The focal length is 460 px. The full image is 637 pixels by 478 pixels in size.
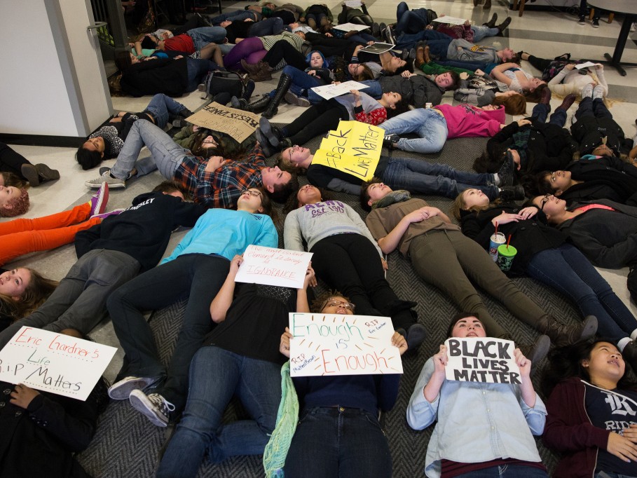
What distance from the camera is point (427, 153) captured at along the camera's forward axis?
3.66m

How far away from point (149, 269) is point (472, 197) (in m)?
1.91

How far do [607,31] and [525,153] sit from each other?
5260 millimetres

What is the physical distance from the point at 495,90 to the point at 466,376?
3878 millimetres

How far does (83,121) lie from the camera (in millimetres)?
3586

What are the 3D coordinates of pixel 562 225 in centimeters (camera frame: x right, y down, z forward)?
(143, -8, 269)

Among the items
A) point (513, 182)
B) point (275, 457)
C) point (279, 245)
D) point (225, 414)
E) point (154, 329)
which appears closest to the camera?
point (275, 457)

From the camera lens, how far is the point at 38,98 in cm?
350

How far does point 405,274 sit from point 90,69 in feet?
9.60

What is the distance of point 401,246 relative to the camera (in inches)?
102

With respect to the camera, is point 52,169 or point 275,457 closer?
point 275,457

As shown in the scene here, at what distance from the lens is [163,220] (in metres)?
2.63

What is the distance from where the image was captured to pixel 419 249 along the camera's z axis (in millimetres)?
2457

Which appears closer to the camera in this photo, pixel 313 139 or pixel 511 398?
pixel 511 398

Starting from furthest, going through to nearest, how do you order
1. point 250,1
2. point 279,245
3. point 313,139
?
point 250,1
point 313,139
point 279,245

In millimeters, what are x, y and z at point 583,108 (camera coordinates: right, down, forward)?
(2430, -1199, 4211)

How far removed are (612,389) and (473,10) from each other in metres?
7.67

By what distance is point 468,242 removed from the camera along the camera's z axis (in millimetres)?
2461

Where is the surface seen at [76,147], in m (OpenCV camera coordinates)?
(-1.91, -0.72, 3.68)

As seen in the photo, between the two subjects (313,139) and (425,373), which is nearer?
(425,373)

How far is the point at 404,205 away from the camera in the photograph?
2.72 metres

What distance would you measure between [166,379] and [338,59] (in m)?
4.13

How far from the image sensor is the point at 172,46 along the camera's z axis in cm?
511
